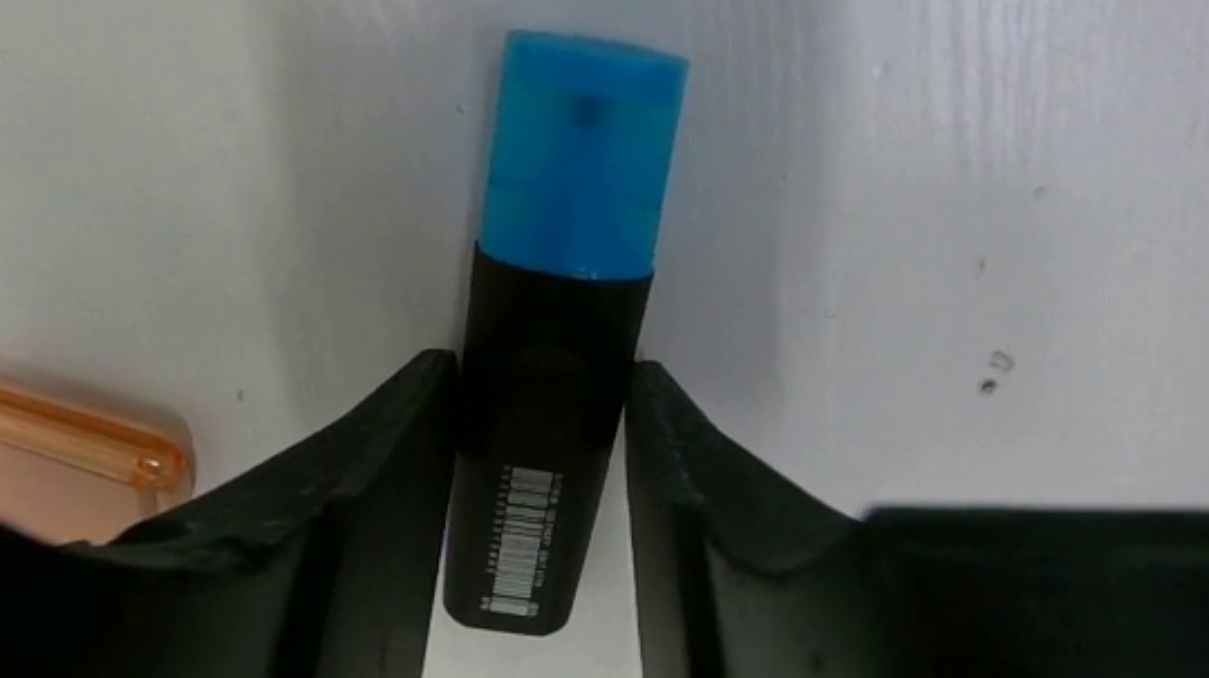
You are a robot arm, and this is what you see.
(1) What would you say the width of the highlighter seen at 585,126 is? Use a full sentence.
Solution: The highlighter seen at 585,126 measures 0.027 meters across.
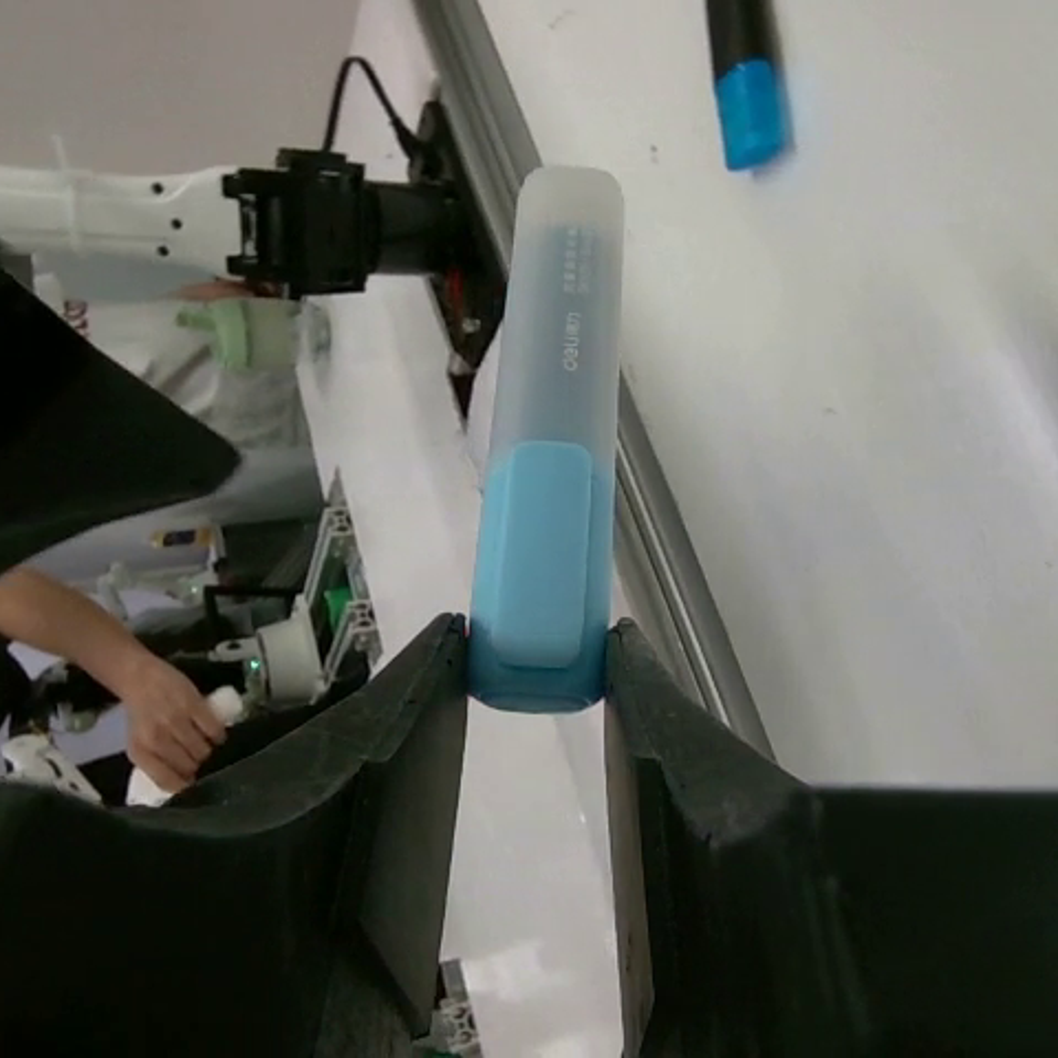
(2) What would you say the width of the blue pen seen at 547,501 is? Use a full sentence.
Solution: The blue pen seen at 547,501 measures 0.022 meters across.
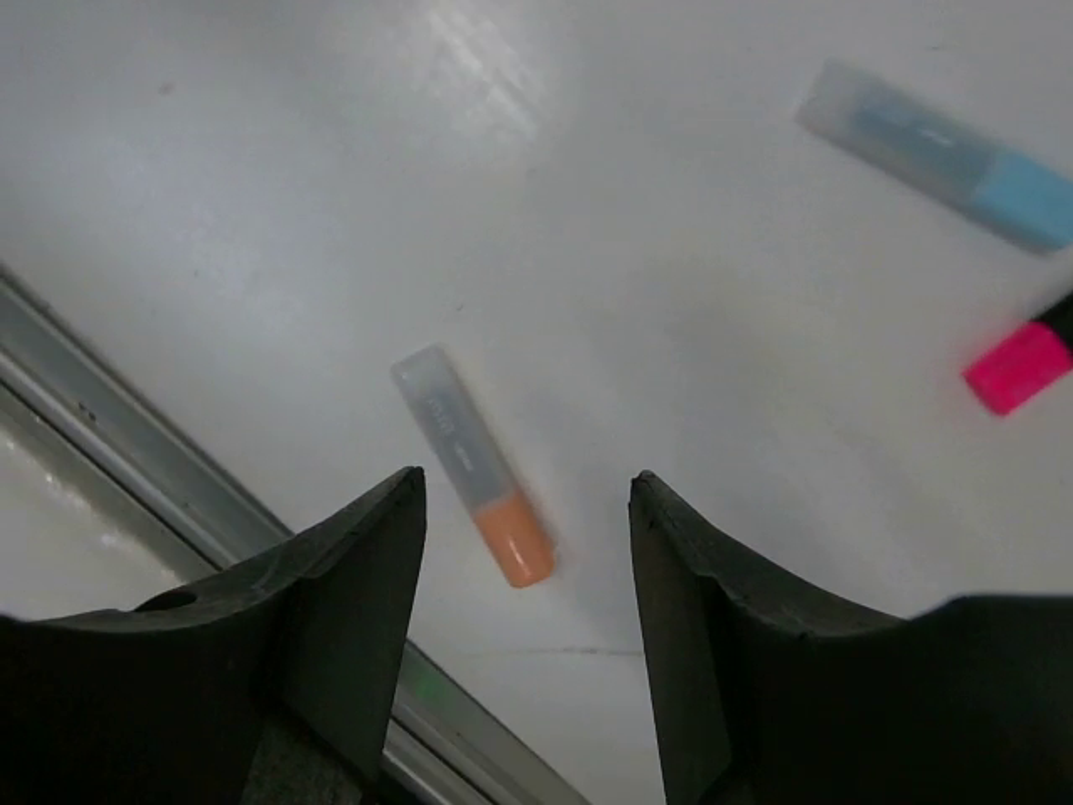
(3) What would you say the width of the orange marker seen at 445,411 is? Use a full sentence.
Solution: The orange marker seen at 445,411 measures 0.025 meters across.
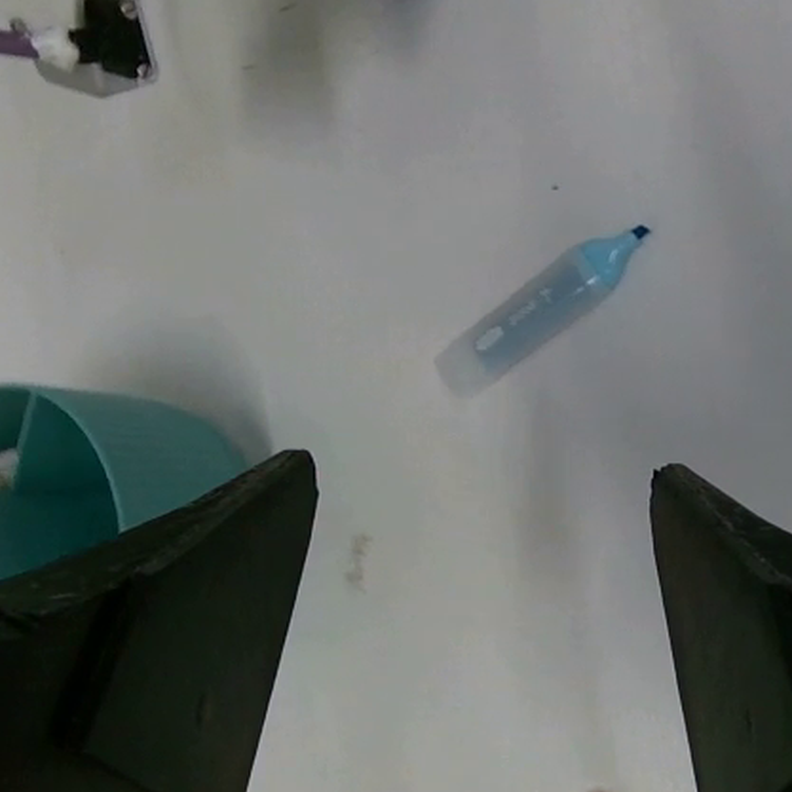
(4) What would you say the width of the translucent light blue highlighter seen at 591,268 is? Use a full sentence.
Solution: The translucent light blue highlighter seen at 591,268 measures 0.025 meters across.
